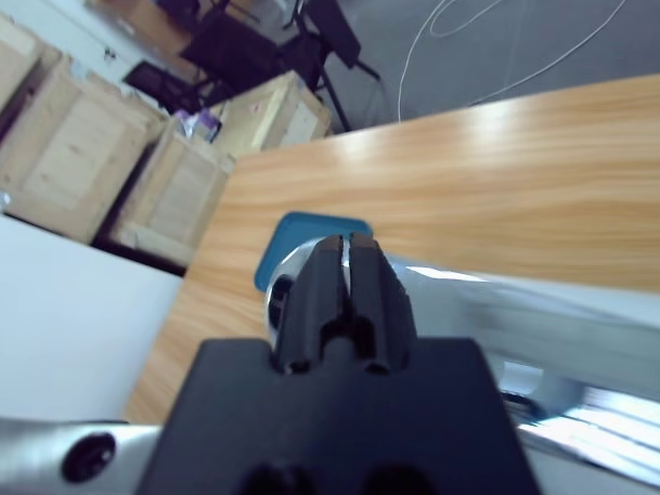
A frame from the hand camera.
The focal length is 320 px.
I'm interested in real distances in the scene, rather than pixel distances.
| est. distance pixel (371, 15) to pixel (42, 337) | 2645 millimetres |
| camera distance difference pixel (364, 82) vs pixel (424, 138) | 1551 millimetres |
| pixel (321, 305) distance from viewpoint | 77 millimetres |
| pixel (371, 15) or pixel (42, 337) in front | pixel (42, 337) |
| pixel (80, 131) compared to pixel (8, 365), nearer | pixel (8, 365) |
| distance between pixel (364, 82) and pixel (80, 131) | 1646 millimetres |
